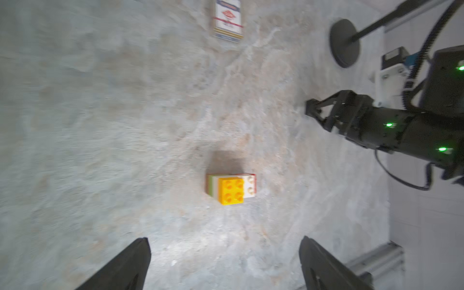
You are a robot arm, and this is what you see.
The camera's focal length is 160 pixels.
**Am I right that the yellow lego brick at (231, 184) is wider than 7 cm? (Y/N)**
N

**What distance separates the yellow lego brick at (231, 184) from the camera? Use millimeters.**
233 mm

